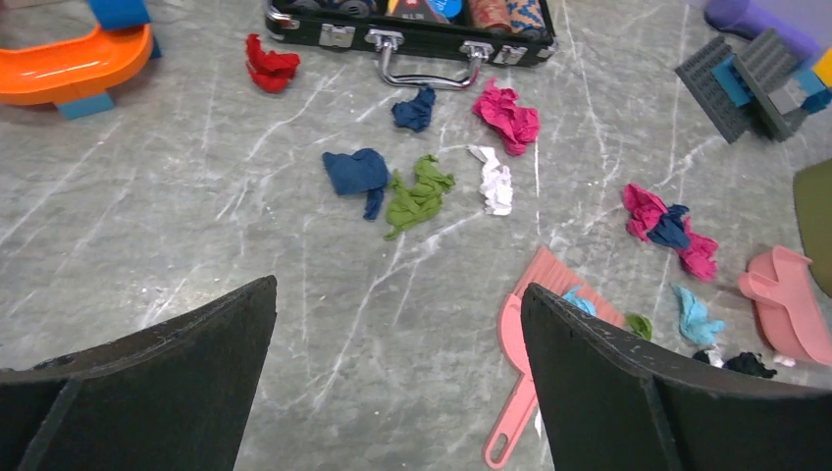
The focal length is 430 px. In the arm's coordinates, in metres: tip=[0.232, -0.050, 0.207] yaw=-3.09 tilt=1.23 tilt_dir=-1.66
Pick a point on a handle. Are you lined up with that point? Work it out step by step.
Handle: at (389, 39)
Going straight down, the gripper lands at: (314, 334)
Offset right in the image: about 0.040 m
Offset up in the image: about 0.258 m
Image right, in the arm's axes = (cos(yaw), sin(yaw)) = (cos(-3.09), sin(-3.09)) = (-0.999, -0.052)
Image up, in the arm's axes = (-sin(yaw), cos(yaw)) = (0.052, -0.999)
Move = offset right * image right + offset up * image up = 0.040 * (-0.999, -0.052) + 0.258 * (0.052, -0.999) = (-0.027, -0.260) m
Target = tip + move = (0.232, -0.050) + (-0.027, -0.260) = (0.205, -0.310) m
Distance to move = sqrt((-0.027)^2 + (-0.260)^2) = 0.261 m
Lined up (within 0.02 m)? 0.261 >= 0.02, so no
